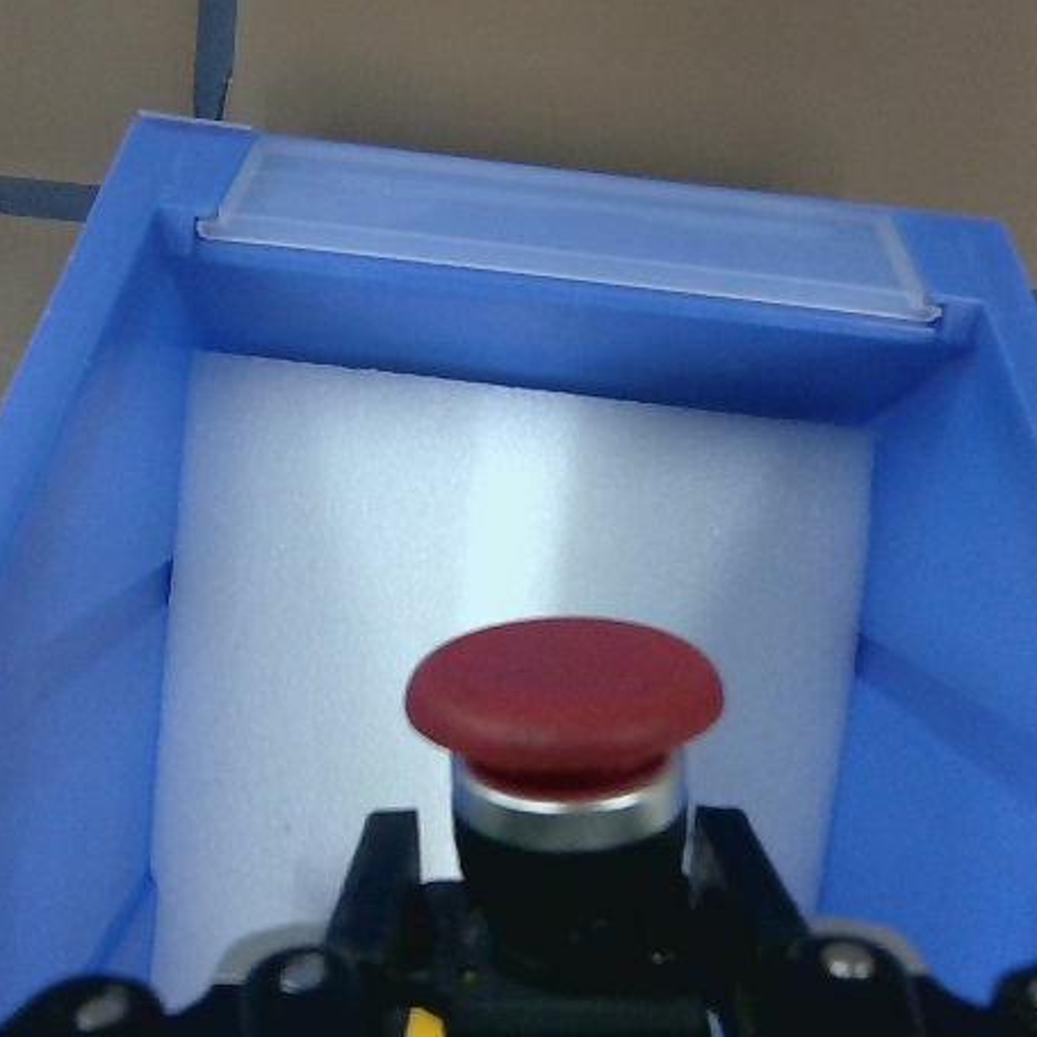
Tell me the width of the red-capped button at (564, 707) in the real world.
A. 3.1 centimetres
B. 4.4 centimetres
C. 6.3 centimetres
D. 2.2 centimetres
B

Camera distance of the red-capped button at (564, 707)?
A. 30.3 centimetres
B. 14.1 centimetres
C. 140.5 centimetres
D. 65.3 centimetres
B

